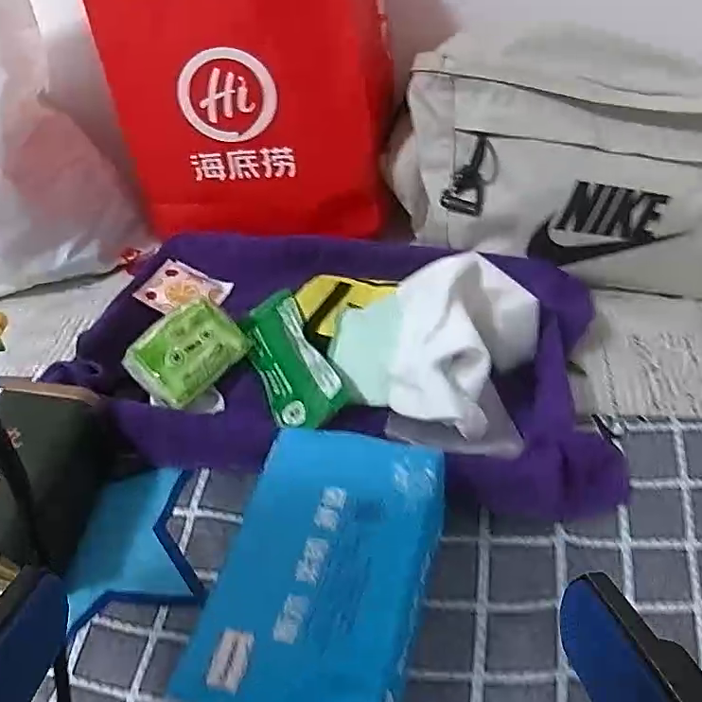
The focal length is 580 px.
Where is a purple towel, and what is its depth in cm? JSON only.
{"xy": [569, 474], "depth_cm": 30.2}
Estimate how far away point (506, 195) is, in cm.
40.8
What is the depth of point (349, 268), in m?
0.47
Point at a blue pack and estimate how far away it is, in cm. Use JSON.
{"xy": [301, 640], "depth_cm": 22.6}
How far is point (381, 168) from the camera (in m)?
0.47
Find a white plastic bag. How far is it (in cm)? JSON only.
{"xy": [7, 197], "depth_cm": 43.6}
